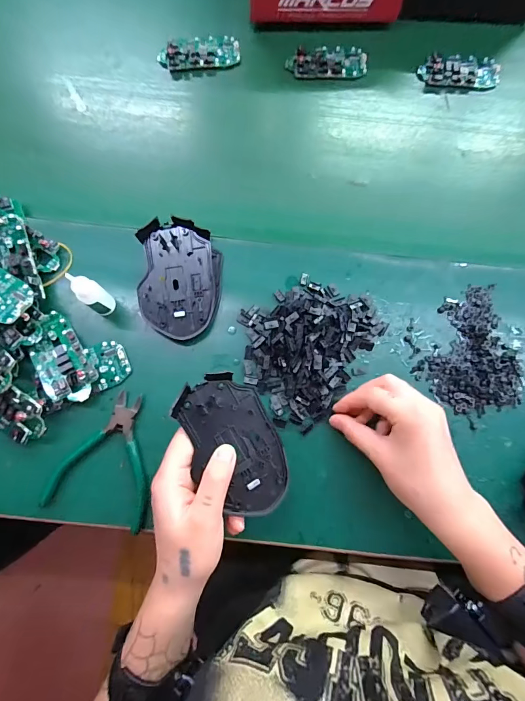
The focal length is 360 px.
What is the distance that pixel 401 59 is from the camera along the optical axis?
18.14 inches

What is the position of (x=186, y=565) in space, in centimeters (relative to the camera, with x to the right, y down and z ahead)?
(-5.4, 15.3, 25.9)

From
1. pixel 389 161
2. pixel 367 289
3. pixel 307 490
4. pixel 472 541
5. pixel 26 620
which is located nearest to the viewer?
pixel 472 541

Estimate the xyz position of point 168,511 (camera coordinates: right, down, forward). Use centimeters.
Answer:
(-6.8, 11.7, 26.6)

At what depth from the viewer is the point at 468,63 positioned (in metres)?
0.454

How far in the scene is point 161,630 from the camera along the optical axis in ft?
0.878

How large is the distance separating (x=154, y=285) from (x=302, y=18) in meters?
0.386

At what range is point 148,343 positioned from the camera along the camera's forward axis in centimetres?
36.7

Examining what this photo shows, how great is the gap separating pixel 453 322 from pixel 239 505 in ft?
0.922

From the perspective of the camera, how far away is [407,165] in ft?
1.396

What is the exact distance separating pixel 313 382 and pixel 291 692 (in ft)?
0.729

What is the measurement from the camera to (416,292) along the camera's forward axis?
0.387 metres

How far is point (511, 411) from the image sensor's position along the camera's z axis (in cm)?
36.3

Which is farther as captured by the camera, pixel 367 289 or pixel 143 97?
pixel 143 97

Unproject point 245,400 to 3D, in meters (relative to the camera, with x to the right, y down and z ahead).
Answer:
(-0.014, 0.041, 0.301)

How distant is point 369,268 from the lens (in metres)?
0.395

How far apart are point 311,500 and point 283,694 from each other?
0.151 m

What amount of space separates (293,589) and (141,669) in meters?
0.131

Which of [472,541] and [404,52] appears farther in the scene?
[404,52]

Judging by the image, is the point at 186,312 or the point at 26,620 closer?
the point at 186,312

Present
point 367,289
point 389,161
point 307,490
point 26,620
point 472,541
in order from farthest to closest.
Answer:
point 26,620, point 389,161, point 367,289, point 307,490, point 472,541

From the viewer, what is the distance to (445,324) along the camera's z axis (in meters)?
0.380

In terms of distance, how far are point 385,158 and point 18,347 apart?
0.447 m
